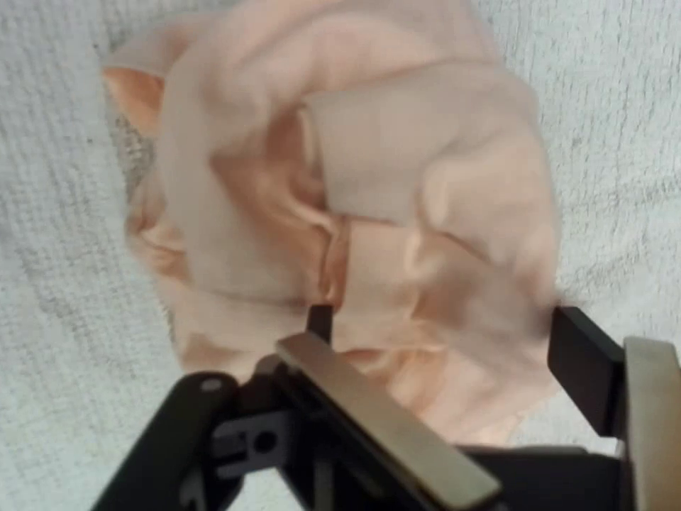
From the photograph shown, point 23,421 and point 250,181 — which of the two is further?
point 23,421

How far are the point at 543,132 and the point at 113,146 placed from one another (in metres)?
0.187

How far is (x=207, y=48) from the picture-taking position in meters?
0.165

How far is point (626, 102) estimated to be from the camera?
0.800ft

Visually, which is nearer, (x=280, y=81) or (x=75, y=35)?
(x=280, y=81)

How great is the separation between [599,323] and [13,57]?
0.303 meters

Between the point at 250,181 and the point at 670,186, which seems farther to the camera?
the point at 670,186

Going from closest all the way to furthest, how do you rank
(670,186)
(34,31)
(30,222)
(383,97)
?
1. (383,97)
2. (34,31)
3. (30,222)
4. (670,186)

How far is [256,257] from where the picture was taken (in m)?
0.166

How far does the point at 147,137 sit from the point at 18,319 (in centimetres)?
9.7

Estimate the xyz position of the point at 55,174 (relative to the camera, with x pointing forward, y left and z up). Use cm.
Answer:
(20.5, 11.1, 3.1)

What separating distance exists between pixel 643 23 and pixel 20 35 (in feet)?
0.831

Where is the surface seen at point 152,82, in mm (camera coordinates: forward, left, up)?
(187, 67, 62)

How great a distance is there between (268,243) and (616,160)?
0.187 metres

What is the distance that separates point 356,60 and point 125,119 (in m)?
0.097

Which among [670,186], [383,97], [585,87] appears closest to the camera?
[383,97]

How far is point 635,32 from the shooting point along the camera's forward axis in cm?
23.1

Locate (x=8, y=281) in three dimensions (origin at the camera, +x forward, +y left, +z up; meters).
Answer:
(0.217, 0.137, -0.011)

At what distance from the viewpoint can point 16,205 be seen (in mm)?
207

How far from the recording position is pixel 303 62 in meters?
0.162

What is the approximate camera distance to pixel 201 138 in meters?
0.163

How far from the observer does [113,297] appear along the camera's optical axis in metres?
0.229

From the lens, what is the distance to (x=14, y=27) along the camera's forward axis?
0.185 metres
